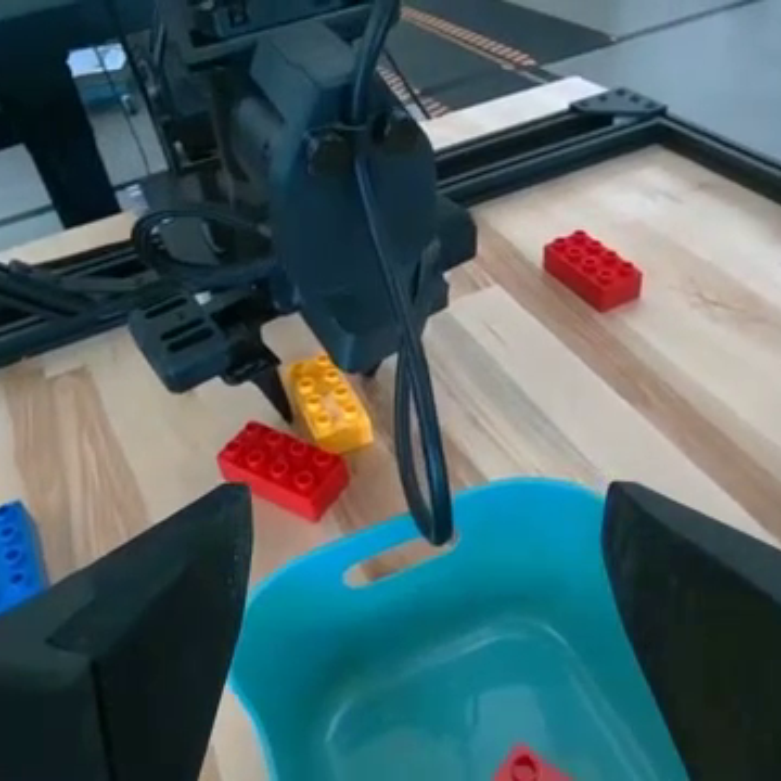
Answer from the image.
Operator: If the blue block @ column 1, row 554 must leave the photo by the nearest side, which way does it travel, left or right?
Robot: Left.
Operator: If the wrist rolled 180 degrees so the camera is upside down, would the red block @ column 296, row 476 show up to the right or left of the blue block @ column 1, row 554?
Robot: Left.
